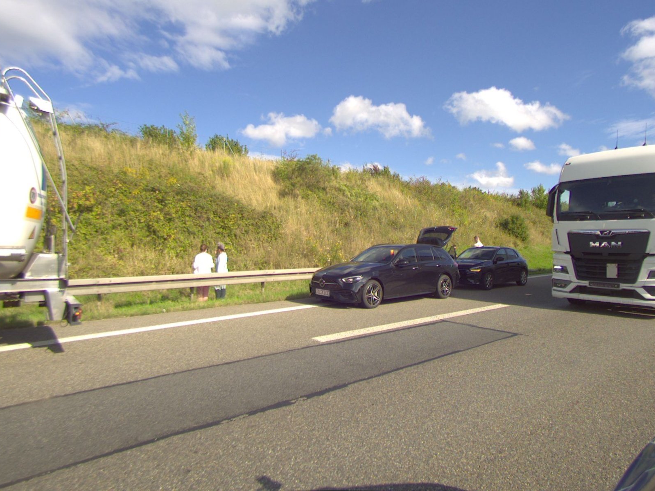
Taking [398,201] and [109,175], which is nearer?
[109,175]

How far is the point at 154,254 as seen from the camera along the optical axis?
41.8 ft

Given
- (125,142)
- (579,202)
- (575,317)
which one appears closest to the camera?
(575,317)

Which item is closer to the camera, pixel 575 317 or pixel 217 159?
pixel 575 317

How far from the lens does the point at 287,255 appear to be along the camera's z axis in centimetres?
1635

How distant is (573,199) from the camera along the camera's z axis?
10.4 metres

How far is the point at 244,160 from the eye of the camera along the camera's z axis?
24.9 meters

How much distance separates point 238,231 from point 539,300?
10.3 metres

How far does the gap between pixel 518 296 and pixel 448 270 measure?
210 centimetres

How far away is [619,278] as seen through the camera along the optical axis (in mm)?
8679

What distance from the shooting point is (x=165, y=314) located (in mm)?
8277

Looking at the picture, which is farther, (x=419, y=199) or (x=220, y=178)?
(x=419, y=199)

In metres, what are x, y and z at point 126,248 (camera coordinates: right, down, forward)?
(-6.16, 0.09, 12.59)

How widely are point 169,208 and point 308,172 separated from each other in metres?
11.0

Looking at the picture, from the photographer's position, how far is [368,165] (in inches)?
1577

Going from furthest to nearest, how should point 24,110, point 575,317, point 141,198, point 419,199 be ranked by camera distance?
1. point 419,199
2. point 141,198
3. point 575,317
4. point 24,110

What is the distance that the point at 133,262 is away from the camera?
12.4 metres

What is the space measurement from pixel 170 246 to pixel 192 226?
1091mm

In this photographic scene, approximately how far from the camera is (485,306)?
9627mm

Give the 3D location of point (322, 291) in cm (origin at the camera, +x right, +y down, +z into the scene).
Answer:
(-11, 104, 964)

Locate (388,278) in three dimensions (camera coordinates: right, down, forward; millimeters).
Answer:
(1455, 754, 9635)

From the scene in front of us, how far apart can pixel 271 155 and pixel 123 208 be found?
14.5 metres

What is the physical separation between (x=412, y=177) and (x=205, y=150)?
1700 centimetres
